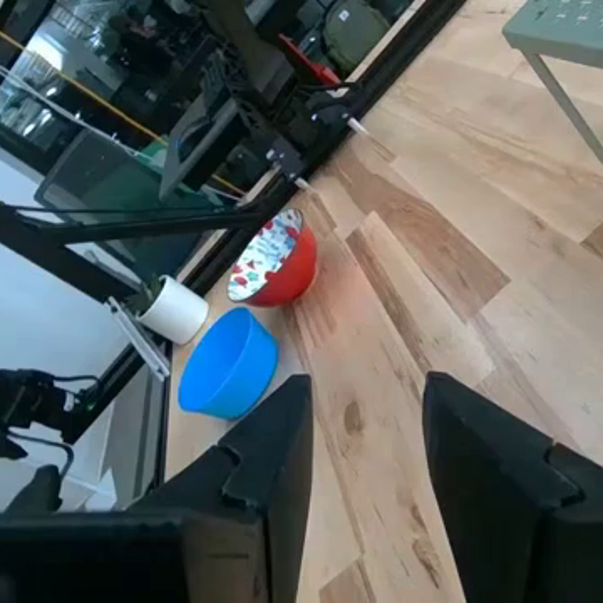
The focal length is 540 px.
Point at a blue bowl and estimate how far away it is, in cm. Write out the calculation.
Position in the image: (235, 386)
Edge pixels: (207, 413), (255, 319)
Apparent span = √((255 − 207)² + (413 − 319)²) = 106 px
Actual span ≈ 10.3 cm
Distance = focal length × actual span ÷ apparent span = 540 × 10.3 ÷ 106 = 52.5 cm
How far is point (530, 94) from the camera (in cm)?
47.5
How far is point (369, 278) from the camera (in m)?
0.508
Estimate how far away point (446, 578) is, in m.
0.285
